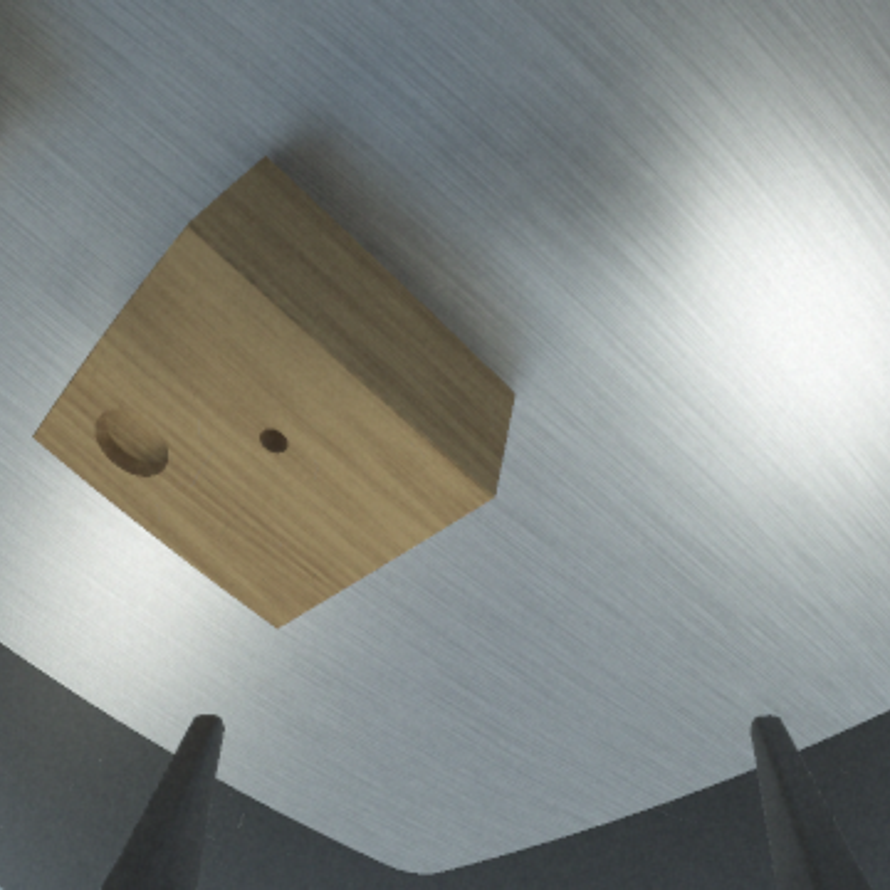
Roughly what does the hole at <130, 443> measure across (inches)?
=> 0.7 in.
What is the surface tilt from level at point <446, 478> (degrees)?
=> 1°.
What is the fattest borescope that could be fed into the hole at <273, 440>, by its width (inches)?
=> 0.2 in.
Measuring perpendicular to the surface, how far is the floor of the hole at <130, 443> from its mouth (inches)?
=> 0.2 in.
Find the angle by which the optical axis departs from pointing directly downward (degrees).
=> 40°.
